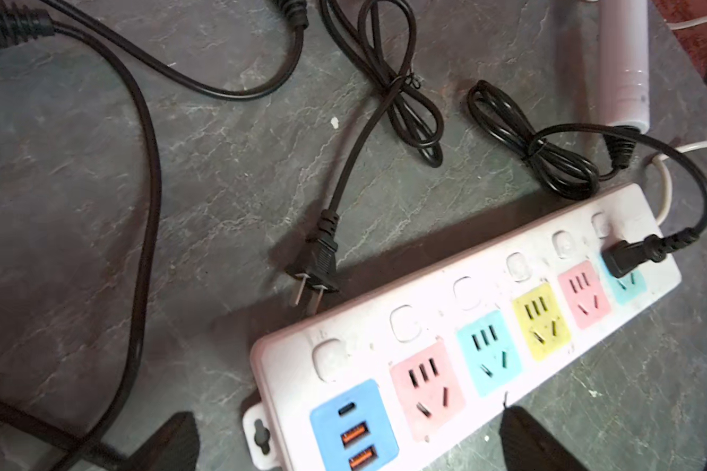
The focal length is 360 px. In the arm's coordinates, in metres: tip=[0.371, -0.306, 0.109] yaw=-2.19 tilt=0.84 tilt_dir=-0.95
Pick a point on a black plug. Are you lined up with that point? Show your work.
Black plug: pixel (311, 270)
Going straight down, the gripper lands at: (297, 397)
Offset right in the image ~ 0.006 m
Offset up in the image ~ 0.053 m
Image right, in the arm's axes = (cos(yaw), sin(yaw)) = (cos(-2.19), sin(-2.19)) = (-0.580, -0.814)
Image up, in the arm's axes = (-sin(yaw), cos(yaw)) = (0.814, -0.580)
Move = offset right * image right + offset up * image up = 0.006 * (-0.580, -0.814) + 0.053 * (0.814, -0.580) = (0.040, -0.036) m
New position = tip + move = (0.371, -0.306) + (0.040, -0.036) = (0.411, -0.342) m
Length of the move = sqrt(0.040**2 + (-0.036)**2) = 0.054 m
Lined up (within 0.02 m)? 0.054 >= 0.02, so no
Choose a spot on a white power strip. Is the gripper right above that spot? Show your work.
White power strip: pixel (439, 347)
Going straight down, the gripper lands at: (297, 397)
Offset right in the image ~ 0.072 m
Offset up in the image ~ 0.018 m
Image right, in the arm's axes = (cos(yaw), sin(yaw)) = (cos(-2.19), sin(-2.19)) = (-0.580, -0.814)
Image up, in the arm's axes = (-sin(yaw), cos(yaw)) = (0.814, -0.580)
Move = offset right * image right + offset up * image up = 0.072 * (-0.580, -0.814) + 0.018 * (0.814, -0.580) = (-0.027, -0.069) m
New position = tip + move = (0.371, -0.306) + (-0.027, -0.069) = (0.344, -0.375) m
Length of the move = sqrt((-0.027)**2 + (-0.069)**2) = 0.074 m
Lined up (within 0.02 m)? 0.074 >= 0.02, so no
